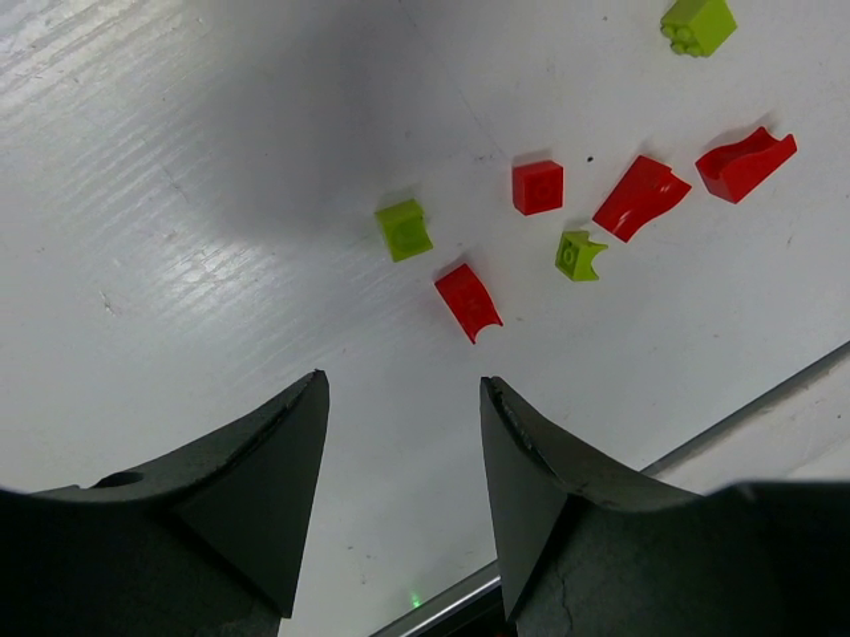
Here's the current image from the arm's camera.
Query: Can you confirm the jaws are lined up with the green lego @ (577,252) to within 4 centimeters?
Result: No.
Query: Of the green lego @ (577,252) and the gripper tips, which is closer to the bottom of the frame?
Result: The gripper tips are nearer the bottom of the frame than the green lego @ (577,252).
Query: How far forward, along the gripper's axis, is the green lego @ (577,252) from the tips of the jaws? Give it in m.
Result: Roughly 0.078 meters ahead of the tips.
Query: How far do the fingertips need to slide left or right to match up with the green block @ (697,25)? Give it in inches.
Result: I'd say 3.8 inches right.
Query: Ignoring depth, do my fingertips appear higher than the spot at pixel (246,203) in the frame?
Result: No.
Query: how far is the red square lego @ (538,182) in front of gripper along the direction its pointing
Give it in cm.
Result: 8.1 centimeters ahead.
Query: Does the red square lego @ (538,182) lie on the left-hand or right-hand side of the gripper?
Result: Right, judging by the image.
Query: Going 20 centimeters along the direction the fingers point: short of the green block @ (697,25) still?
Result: No.
